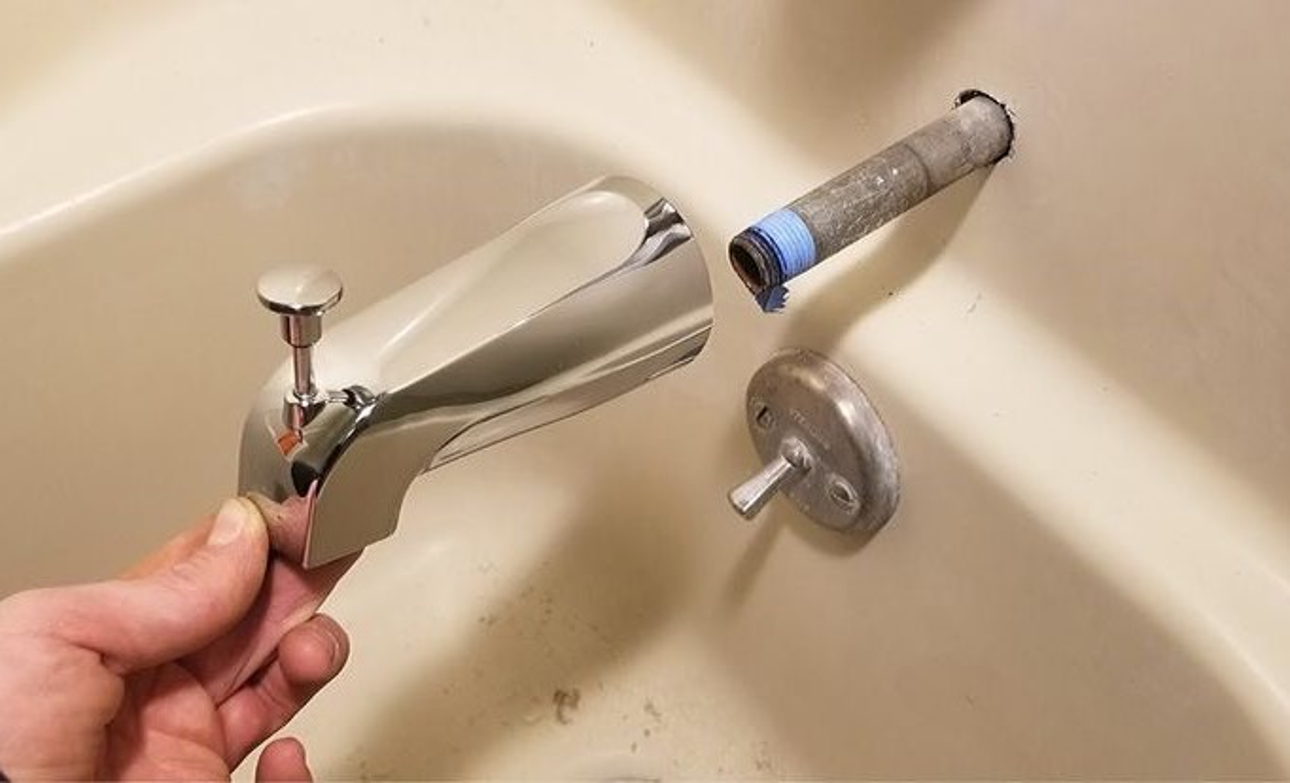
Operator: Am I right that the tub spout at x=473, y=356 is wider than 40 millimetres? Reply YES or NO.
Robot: YES.
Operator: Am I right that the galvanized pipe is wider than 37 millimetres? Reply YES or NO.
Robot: NO.
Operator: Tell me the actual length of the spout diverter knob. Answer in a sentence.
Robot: Measured end to end, the spout diverter knob is approximately 42 millimetres.
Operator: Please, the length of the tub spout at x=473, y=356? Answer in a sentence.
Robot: End to end, the tub spout at x=473, y=356 spans about 146 millimetres.
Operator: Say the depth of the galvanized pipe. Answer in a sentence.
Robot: The distance between the lens and the galvanized pipe is 606 millimetres.
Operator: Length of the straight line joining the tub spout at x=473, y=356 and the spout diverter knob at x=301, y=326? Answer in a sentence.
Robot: Measured point to point, the tub spout at x=473, y=356 and the spout diverter knob at x=301, y=326 are 58 millimetres apart.
